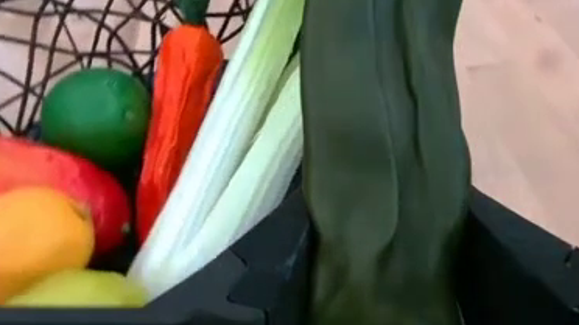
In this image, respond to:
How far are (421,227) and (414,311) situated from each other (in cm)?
1.4

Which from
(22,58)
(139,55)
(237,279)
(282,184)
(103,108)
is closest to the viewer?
(237,279)

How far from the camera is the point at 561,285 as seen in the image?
0.200 ft

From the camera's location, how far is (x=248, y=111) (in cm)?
23.8

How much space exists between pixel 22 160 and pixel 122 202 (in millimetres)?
56

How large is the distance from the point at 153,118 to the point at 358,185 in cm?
24.9

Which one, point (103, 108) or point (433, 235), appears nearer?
point (433, 235)

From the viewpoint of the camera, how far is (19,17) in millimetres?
519

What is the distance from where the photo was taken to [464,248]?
0.09m

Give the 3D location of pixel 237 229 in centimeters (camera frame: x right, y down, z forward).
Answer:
(-2.3, 3.0, 23.7)

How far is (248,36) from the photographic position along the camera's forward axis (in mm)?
255

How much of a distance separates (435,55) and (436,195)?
2.5 centimetres

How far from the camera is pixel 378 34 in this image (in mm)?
87

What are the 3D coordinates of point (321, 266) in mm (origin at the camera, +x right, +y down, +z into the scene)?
(6, 17, 87)

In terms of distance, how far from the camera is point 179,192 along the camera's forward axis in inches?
9.65

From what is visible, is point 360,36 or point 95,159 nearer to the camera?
point 360,36

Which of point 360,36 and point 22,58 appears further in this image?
point 22,58

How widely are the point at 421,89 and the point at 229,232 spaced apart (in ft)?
0.54

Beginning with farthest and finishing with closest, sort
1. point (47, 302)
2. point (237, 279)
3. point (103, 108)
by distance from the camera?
point (103, 108), point (47, 302), point (237, 279)

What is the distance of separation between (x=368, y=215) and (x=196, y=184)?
0.535 ft

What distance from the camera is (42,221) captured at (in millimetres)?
233

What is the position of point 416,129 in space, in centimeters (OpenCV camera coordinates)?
(2.2, -0.6, 8.6)

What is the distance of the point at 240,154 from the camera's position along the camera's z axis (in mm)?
239
